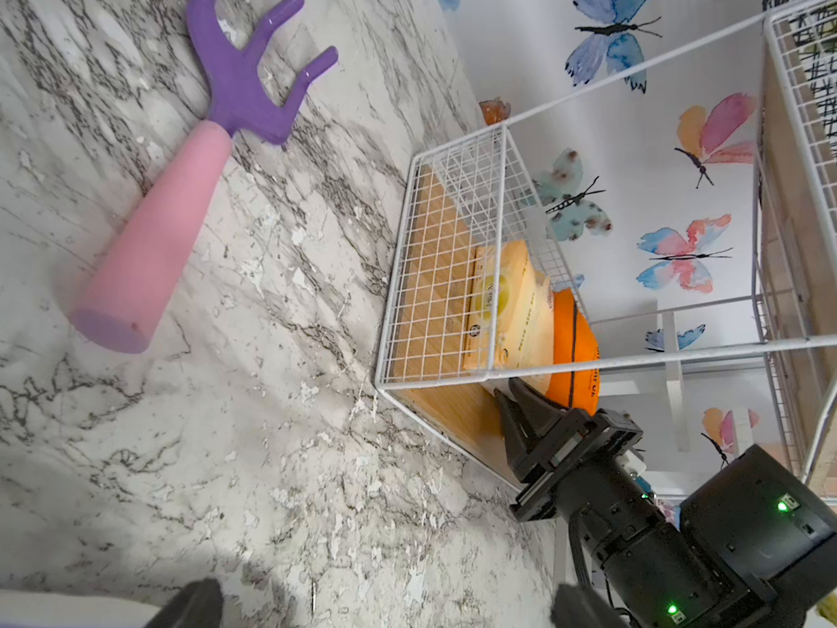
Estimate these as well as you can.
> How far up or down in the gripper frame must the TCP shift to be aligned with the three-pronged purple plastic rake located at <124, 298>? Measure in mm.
Go 31 millimetres up.
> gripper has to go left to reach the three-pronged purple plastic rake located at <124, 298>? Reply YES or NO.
YES
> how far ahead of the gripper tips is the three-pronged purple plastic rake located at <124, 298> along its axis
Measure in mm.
Close to 84 millimetres.
